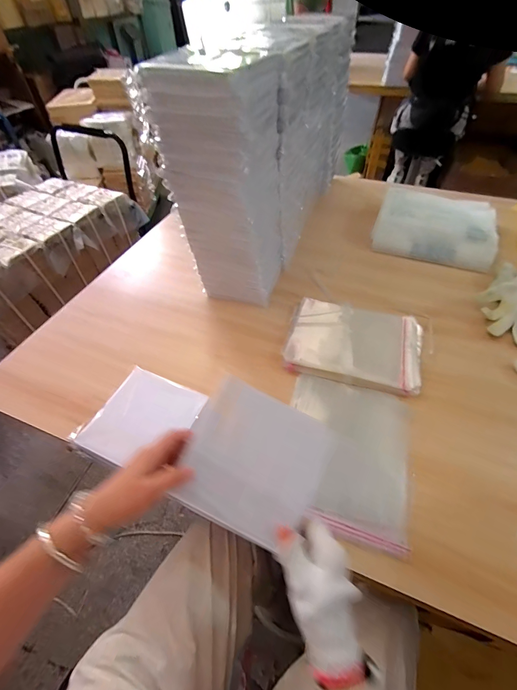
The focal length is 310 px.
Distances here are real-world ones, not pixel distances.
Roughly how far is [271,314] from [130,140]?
1.953m

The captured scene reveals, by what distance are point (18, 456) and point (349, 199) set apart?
175.7cm

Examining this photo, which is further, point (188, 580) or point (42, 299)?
point (42, 299)

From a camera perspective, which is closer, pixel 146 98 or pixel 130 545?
pixel 146 98

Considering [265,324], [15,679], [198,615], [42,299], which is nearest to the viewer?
[198,615]

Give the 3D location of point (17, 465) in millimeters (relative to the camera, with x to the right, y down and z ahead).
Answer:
(-1053, 527, 1347)

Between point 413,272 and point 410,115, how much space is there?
57.92 inches

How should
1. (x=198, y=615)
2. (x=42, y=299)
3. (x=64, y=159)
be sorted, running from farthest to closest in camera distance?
(x=64, y=159) > (x=42, y=299) > (x=198, y=615)

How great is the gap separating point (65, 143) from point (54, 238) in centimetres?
100.1

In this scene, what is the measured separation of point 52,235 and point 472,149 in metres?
2.512

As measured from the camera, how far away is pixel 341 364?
0.609 m

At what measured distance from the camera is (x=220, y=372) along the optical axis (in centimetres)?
66.4

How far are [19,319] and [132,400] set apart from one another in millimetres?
1125

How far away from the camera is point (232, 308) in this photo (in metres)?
0.715

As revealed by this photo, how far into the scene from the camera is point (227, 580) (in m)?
0.491

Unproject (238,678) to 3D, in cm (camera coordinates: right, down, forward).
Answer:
(-5.9, 97.0, 89.8)

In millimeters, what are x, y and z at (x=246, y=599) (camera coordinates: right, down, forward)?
(-19, 423, 514)

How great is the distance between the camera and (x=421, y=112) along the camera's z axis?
1.711 meters

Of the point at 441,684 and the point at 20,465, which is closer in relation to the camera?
the point at 441,684

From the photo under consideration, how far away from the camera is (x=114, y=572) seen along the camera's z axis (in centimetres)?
107.5

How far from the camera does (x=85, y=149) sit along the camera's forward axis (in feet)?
6.209

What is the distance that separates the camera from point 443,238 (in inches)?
32.11

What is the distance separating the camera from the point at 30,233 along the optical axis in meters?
1.283
